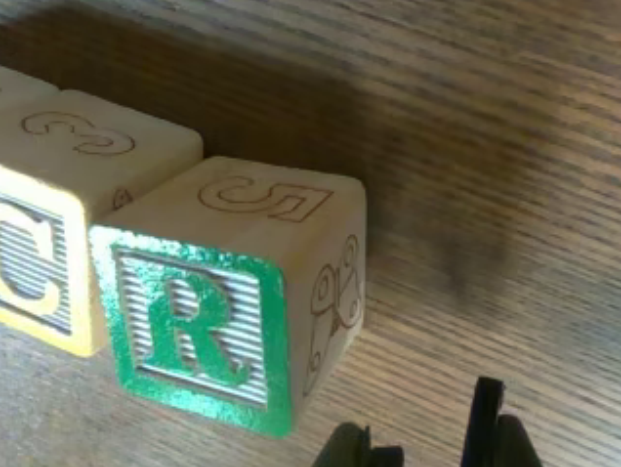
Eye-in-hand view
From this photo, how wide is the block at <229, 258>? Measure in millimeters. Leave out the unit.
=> 42
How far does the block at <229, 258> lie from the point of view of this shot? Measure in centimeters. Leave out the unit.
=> 8.1
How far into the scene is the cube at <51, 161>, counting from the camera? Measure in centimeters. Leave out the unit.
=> 9.2
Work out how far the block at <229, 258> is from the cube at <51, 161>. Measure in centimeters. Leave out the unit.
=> 3.3
